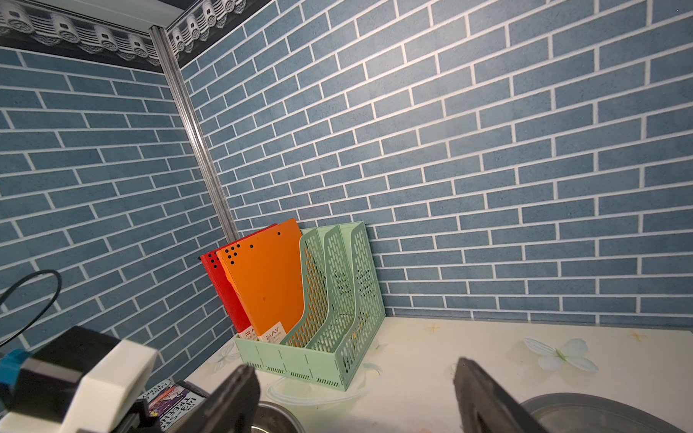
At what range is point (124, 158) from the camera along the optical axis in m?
0.729

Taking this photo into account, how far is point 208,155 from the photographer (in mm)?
920

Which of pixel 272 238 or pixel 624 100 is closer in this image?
pixel 624 100

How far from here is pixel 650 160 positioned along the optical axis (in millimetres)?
426

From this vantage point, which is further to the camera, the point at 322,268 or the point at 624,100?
the point at 322,268

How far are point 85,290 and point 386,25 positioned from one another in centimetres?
90.7

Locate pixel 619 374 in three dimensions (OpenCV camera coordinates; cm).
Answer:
(47.1, 25.4, 42.8)

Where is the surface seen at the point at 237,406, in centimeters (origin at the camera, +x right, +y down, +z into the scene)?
(-3.3, 5.4, 7.7)

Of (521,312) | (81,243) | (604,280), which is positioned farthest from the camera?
(81,243)

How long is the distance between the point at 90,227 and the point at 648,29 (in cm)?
116.6

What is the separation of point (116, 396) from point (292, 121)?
0.680 metres

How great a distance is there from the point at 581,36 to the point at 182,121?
102.9 cm

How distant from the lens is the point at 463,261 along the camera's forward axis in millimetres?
625

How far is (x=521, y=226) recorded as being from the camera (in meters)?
0.545

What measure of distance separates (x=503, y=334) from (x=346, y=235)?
436mm

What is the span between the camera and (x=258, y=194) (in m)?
0.875

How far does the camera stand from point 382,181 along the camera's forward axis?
661 mm

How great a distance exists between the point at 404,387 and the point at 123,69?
106.3 cm

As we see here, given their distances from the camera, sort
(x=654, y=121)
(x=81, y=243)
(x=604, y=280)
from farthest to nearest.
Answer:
(x=81, y=243) > (x=604, y=280) > (x=654, y=121)

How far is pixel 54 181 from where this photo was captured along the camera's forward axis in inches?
24.06

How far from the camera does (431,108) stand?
0.561 m

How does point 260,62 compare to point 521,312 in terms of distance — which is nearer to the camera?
point 521,312

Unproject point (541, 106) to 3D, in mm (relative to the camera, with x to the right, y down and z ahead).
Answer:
(360, -188, 476)
